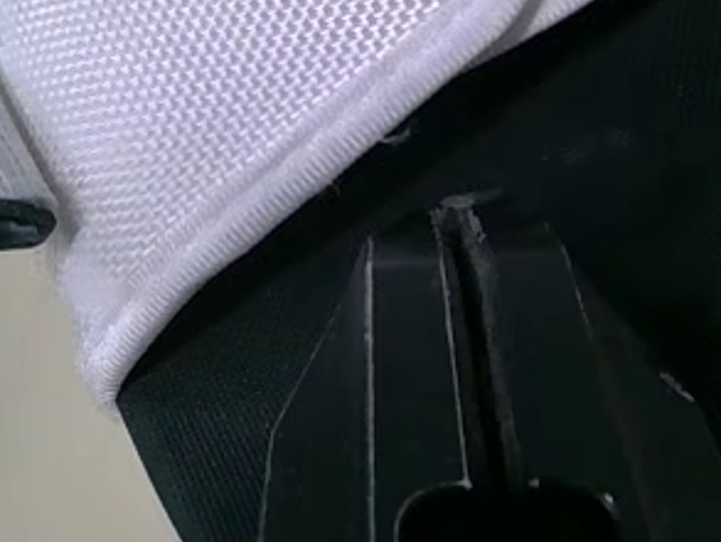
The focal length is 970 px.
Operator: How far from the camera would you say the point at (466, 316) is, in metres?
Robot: 0.078
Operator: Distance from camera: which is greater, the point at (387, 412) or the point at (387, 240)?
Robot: point at (387, 240)
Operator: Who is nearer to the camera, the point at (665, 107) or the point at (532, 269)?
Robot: point at (532, 269)
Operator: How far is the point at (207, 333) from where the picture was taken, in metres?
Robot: 0.114
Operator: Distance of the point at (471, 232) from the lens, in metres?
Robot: 0.094
